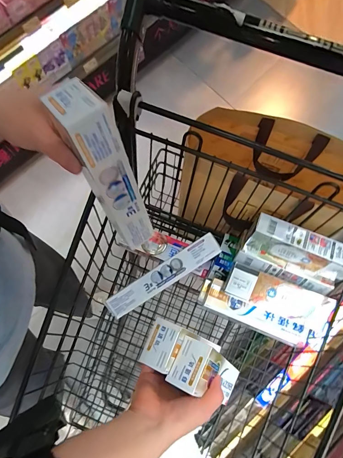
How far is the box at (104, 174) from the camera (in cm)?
29.9
